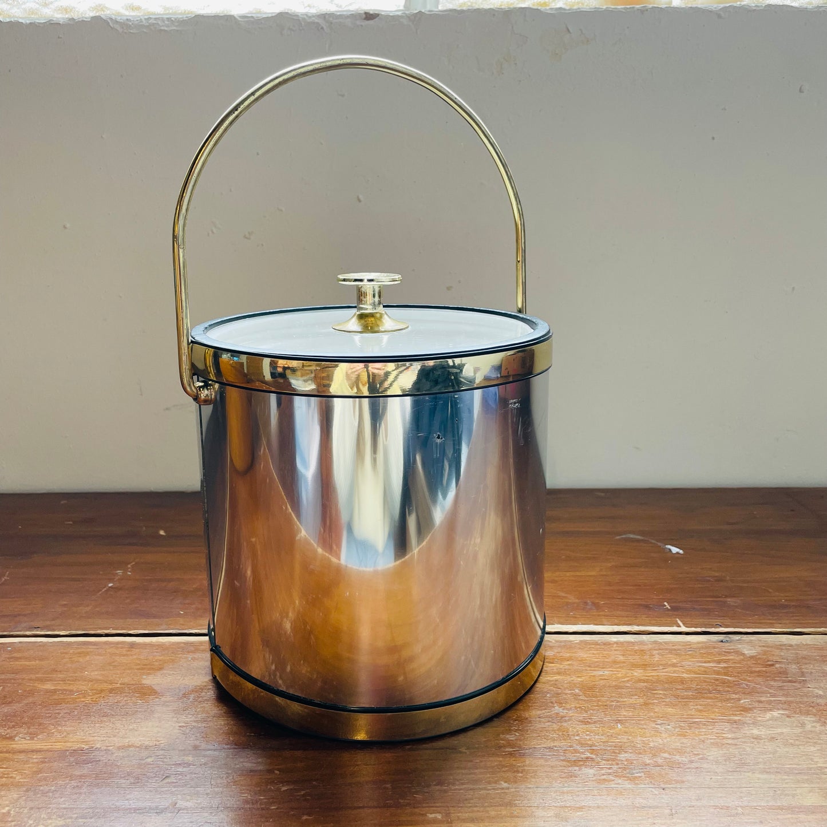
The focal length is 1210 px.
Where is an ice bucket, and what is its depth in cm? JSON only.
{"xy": [371, 493], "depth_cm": 61.0}
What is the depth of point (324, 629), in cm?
62.8
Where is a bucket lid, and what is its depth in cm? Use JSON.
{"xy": [371, 348], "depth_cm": 63.9}
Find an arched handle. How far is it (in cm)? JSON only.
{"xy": [254, 98], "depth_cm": 65.2}
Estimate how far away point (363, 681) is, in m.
0.63
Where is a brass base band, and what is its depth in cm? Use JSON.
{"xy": [379, 719], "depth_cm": 63.3}
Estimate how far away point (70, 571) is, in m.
0.83
